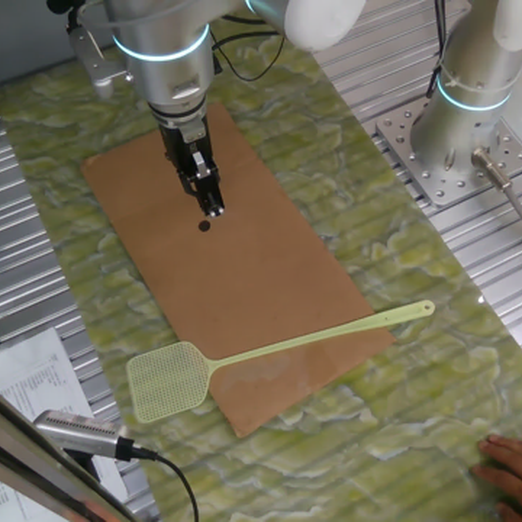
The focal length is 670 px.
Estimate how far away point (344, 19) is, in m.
0.650
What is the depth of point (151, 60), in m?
0.696
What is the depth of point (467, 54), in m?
1.005
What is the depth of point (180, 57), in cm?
69.7
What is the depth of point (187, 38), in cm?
67.4
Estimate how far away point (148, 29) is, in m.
0.646
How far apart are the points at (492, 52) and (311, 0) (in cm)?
46.3
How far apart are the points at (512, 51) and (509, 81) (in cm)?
7.6
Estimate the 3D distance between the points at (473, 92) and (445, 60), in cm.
6.7
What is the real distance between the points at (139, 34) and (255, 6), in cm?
11.6
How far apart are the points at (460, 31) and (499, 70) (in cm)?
8.4
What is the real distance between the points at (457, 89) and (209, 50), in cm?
48.5
